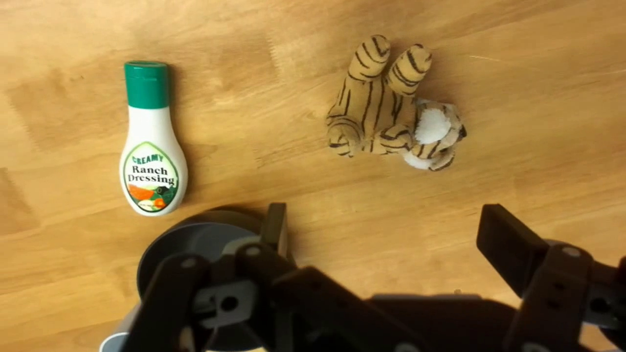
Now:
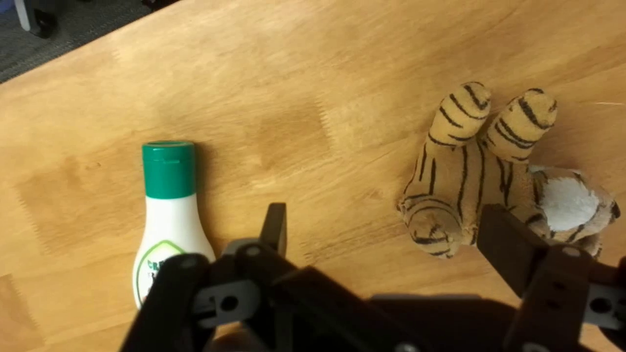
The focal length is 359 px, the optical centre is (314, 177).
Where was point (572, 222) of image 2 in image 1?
[434, 138]
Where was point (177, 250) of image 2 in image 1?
[156, 150]
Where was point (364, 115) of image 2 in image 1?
[304, 52]
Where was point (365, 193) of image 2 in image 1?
[303, 113]
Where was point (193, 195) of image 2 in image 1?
[167, 108]
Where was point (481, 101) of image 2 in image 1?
[382, 50]
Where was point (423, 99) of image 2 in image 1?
[349, 43]
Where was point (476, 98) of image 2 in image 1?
[378, 48]
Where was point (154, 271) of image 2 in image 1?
[139, 165]
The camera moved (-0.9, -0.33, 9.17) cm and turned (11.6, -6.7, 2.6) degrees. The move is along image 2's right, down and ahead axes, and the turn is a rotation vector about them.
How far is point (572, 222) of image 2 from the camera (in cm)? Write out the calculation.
Same point in image 1: (434, 138)
Lens distortion: small
Corrected for the turn = (434, 138) rotated by (-11.6, 6.7, -2.6) degrees = (482, 204)
Shift in x = 482 − 572 = -90 px
Pixels from centre = 482 − 314 = 168 px
Depth = (focal length × move right − pixels from centre × move ahead) / shift = (359 × (-0.9) − 168 × 9.17) / (-90) = (-323.1 − 1540.56) / (-90) = -1863.66 / (-90) = 20.7 cm
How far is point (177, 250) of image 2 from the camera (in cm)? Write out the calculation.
Same point in image 1: (156, 150)
Lens distortion: small
Corrected for the turn = (156, 150) rotated by (-11.6, 6.7, -2.6) degrees = (204, 229)
Shift in x = 204 − 177 = 27 px
Pixels from centre = 204 − 314 = -110 px
Depth = (focal length × move right − pixels from centre × move ahead) / shift = (359 × (-0.9) − (-110) × 9.17) / 27 = (-323.1 − (-1008.7)) / 27 = 685.6 / 27 = 25.4 cm
